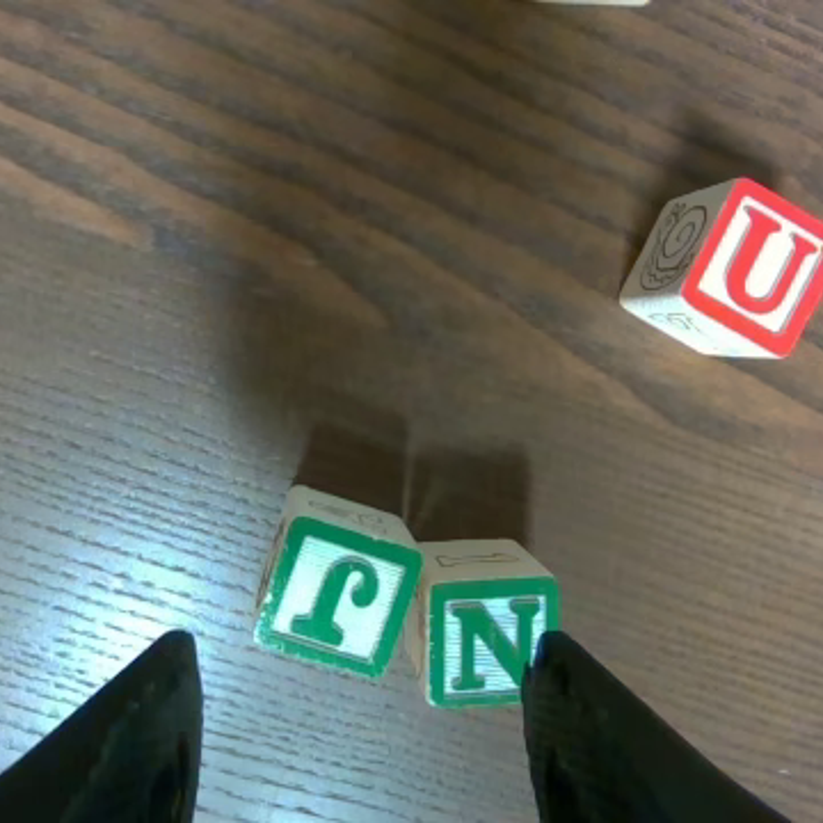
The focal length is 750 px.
Q: find the forward offset of the cube located at (344, 563) from the fingertips along the gripper's axis
Measure in centimetres. Round it. Tell me briefly.
A: 6 centimeters in the pointing direction.
